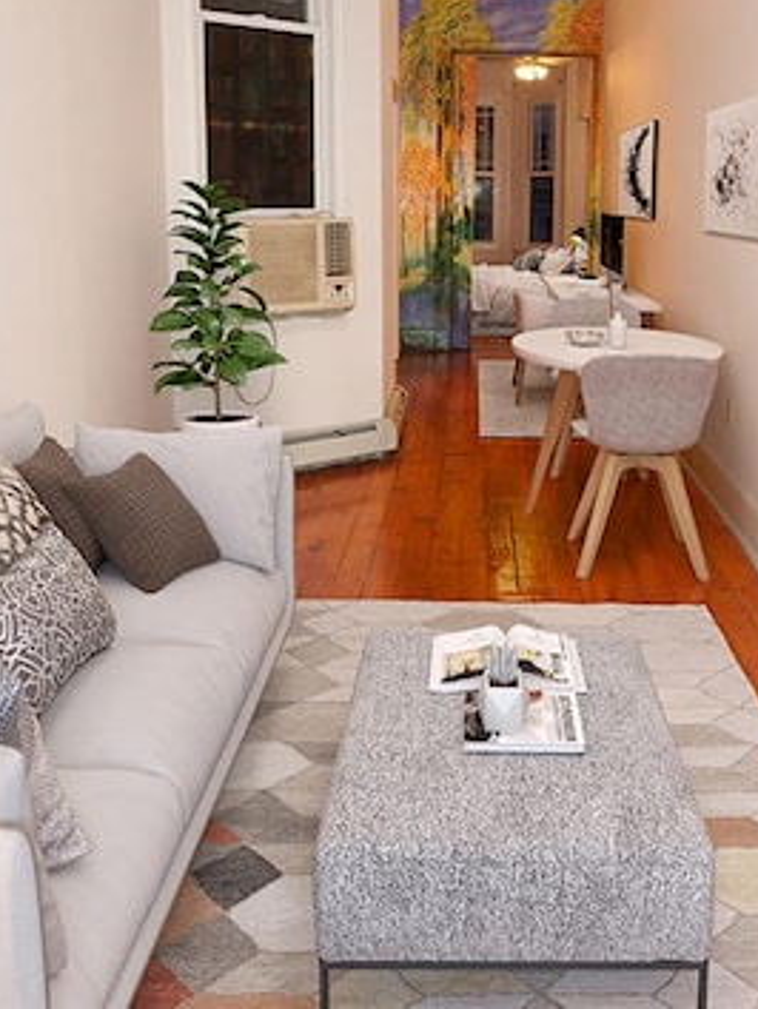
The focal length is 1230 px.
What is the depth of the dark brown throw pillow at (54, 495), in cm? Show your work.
Edges: (31, 454), (105, 562)
True size: about 31.8 cm
Size in the image = sqrt((105 - 31)^2 + (562 - 454)^2) = 131 px
Distance = focal length * true size / size in the image = 1230 * 31.8 / 131 = 298.6 cm
